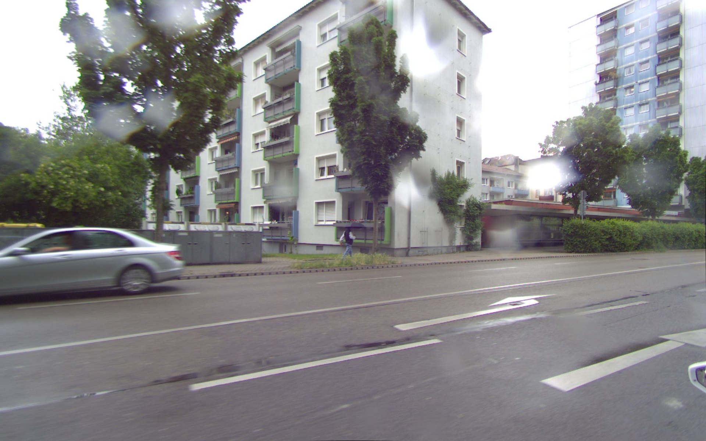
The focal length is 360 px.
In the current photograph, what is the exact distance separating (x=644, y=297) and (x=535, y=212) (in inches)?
932

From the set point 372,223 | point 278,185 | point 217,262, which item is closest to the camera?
point 217,262

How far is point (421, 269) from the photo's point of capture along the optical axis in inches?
482

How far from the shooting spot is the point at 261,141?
25.9 m

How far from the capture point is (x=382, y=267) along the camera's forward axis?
13383 millimetres

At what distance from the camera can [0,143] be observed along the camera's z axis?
16975 millimetres

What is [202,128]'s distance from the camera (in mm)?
11457

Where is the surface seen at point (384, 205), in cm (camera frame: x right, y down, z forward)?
(149, -85, 1857)

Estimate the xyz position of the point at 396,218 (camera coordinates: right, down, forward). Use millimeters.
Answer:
(2113, -257, 18884)

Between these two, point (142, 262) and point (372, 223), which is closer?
point (142, 262)

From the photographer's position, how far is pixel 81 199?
17414 mm

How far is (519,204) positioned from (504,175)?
5133cm

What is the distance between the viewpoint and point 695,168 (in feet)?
130

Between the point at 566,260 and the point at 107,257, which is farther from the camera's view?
the point at 566,260

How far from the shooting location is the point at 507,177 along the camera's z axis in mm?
73342

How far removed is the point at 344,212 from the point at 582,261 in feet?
40.3

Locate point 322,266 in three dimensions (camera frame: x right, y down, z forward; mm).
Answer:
(-1213, 1513, 13268)

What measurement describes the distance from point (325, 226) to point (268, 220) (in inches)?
212

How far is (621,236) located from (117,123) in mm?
31737

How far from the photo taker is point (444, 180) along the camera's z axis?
2234 centimetres

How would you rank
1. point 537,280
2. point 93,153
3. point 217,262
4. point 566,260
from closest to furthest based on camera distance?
point 217,262
point 537,280
point 566,260
point 93,153

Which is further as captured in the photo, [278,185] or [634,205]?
[634,205]

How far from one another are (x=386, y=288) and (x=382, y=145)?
10.1 m
